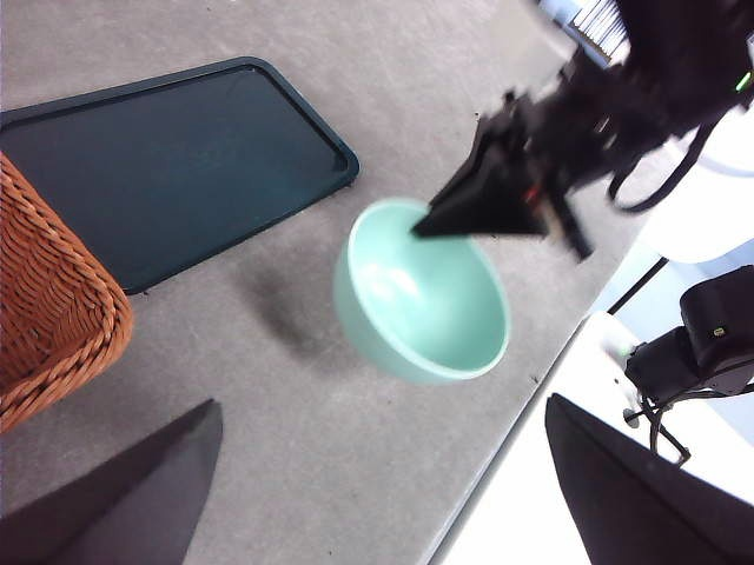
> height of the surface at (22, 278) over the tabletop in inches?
1.2 in
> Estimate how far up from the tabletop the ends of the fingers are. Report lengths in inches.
9.4 in
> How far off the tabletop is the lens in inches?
13.5 in
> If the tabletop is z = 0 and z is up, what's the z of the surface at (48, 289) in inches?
1.5 in
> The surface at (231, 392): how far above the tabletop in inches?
0.0 in
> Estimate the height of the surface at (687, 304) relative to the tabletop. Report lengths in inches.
4.0 in
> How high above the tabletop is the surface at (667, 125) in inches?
9.5 in
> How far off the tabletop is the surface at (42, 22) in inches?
0.0 in
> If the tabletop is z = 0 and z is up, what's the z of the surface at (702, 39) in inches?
11.1 in
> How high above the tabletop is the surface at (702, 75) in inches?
10.6 in
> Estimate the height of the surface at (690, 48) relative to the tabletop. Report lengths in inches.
10.8 in
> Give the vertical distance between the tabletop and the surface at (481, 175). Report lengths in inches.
6.2 in
